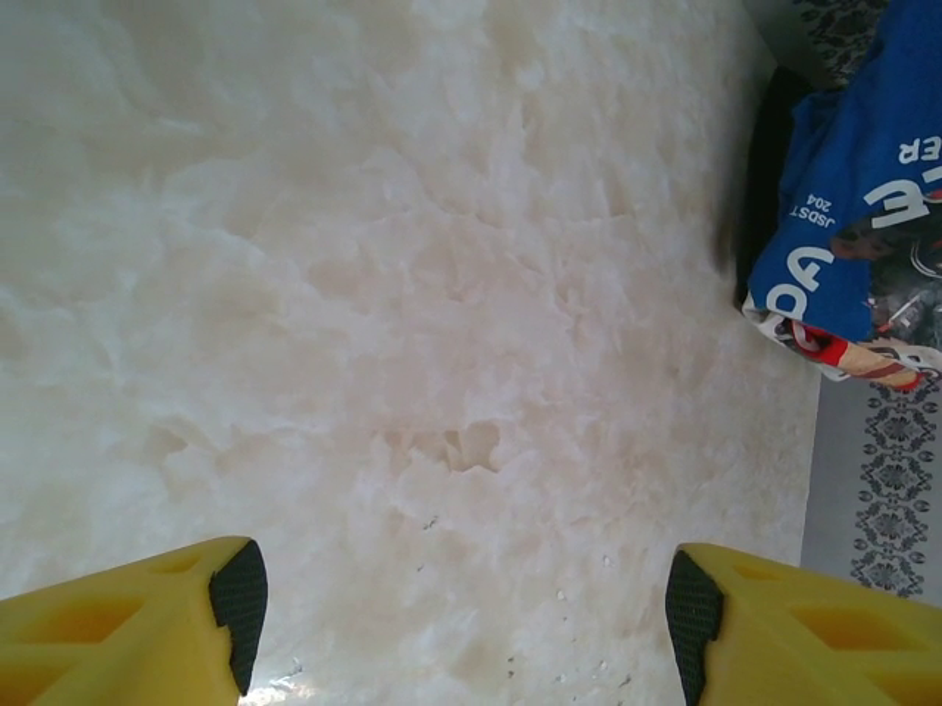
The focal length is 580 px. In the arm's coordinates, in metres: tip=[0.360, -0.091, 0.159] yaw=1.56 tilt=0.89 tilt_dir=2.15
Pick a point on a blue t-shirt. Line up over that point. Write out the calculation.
Blue t-shirt: at (861, 177)
Spot straight below the gripper: (161, 454)
Error right in the picture ~ 0.415 m
Error up in the picture ~ 0.158 m
Picture right, in the arm's axes = (cos(yaw), sin(yaw)) = (cos(1.56), sin(1.56)) = (0.011, 1.000)
Picture up, in the arm's axes = (-sin(yaw), cos(yaw)) = (-1.000, 0.011)
Move = error right * picture right + error up * picture up = 0.415 * (0.011, 1.000) + 0.158 * (-1.000, 0.011) = (-0.153, 0.417) m
New position = tip + move = (0.360, -0.091) + (-0.153, 0.417) = (0.207, 0.326) m
Length of the move = sqrt((-0.153)**2 + 0.417**2) = 0.444 m
Lined up before moving (within 0.02 m)? 0.444 >= 0.02, so no
